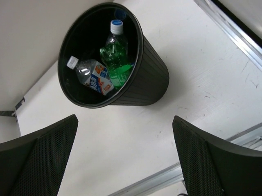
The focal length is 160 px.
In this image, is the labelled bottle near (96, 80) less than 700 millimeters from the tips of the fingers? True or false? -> true
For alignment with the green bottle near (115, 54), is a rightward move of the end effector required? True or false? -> false
